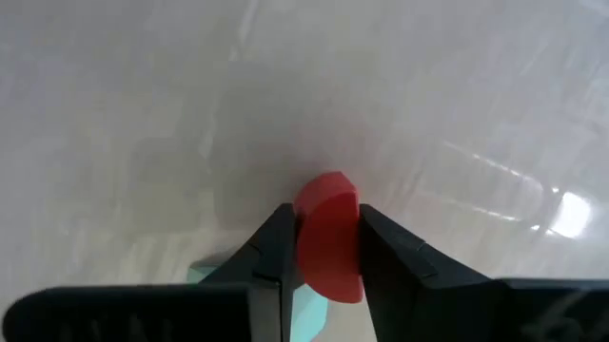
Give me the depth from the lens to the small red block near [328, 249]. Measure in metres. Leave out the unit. 0.094
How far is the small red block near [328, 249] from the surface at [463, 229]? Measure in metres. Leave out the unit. 0.075
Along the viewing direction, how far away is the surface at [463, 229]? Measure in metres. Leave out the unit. 0.135
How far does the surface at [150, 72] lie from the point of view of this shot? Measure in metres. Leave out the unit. 0.106
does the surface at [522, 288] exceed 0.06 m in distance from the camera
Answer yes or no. No
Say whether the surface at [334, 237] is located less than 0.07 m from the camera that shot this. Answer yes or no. No
